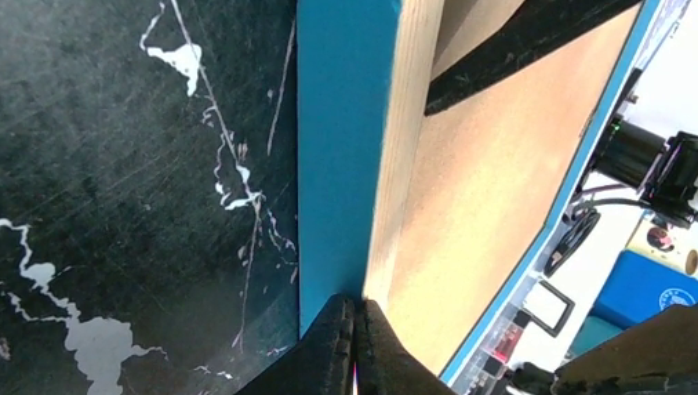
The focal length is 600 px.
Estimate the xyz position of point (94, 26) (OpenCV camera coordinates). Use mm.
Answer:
(-30, -20, 71)

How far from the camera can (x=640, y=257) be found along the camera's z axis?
8.688 ft

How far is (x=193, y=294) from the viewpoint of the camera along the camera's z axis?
4.57 inches

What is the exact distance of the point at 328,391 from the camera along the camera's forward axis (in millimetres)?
84

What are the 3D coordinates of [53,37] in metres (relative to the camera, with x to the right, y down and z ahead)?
(-0.033, -0.018, 0.067)

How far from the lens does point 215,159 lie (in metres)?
0.102

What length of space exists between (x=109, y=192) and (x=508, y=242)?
0.322 meters

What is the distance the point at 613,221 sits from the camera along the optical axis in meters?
2.646

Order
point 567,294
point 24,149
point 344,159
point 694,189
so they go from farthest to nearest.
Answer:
point 567,294 > point 694,189 > point 344,159 > point 24,149

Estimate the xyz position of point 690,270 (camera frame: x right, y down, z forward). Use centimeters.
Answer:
(157.2, 33.3, 268.1)

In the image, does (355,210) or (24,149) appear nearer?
(24,149)

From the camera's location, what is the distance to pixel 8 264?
76 millimetres

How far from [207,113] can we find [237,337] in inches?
2.58

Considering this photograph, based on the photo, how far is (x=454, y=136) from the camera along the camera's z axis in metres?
0.188

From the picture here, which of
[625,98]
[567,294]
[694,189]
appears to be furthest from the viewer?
[567,294]

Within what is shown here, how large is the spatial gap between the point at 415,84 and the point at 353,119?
1.4 cm

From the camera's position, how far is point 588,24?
0.354 feet

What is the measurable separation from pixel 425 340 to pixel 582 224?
82.5 cm

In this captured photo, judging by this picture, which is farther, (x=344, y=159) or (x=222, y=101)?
(x=344, y=159)

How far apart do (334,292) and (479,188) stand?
11.8cm

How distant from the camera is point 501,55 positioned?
0.116 meters

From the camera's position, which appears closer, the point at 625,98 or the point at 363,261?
the point at 363,261
